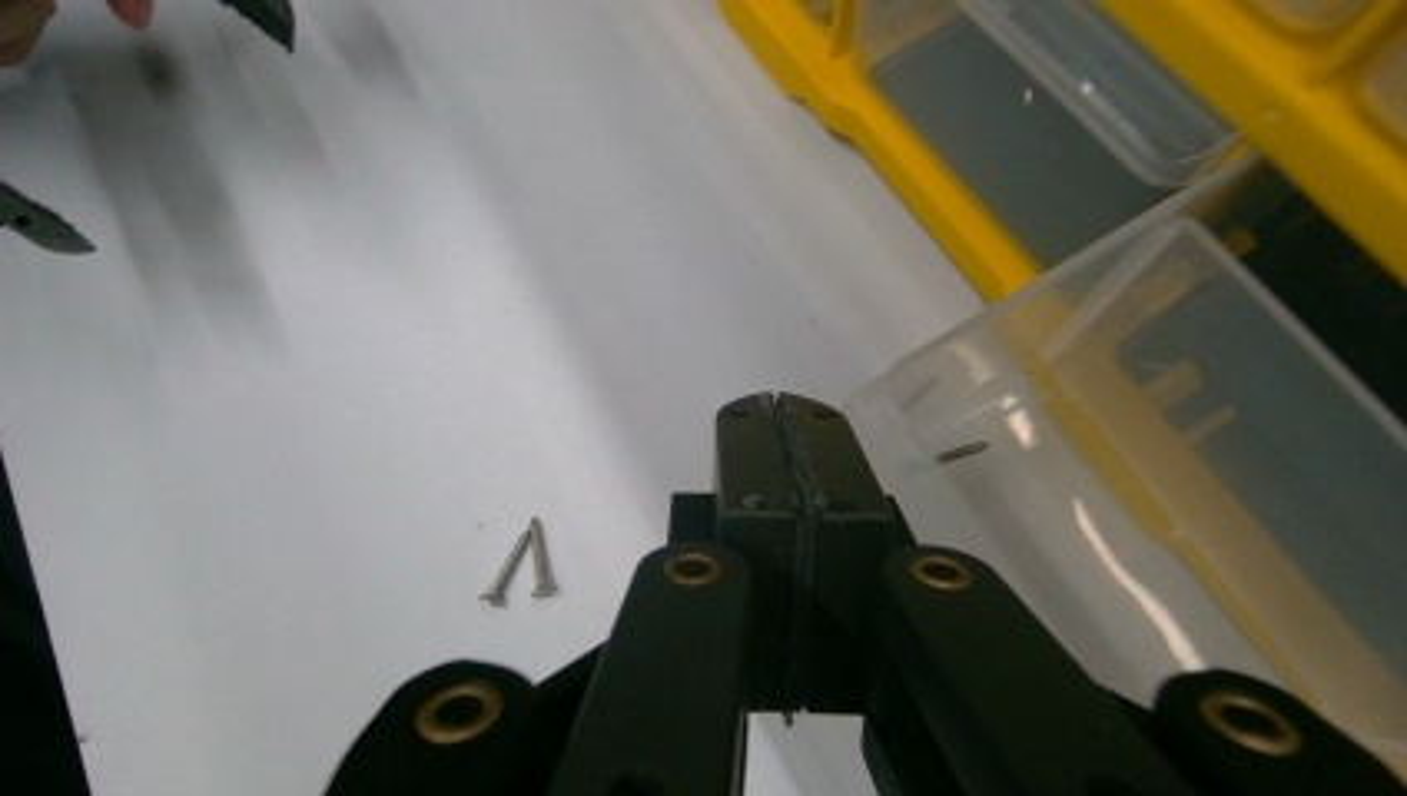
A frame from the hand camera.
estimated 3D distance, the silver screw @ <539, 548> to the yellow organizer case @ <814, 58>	0.186 m.
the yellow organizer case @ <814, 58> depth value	0.245 m.
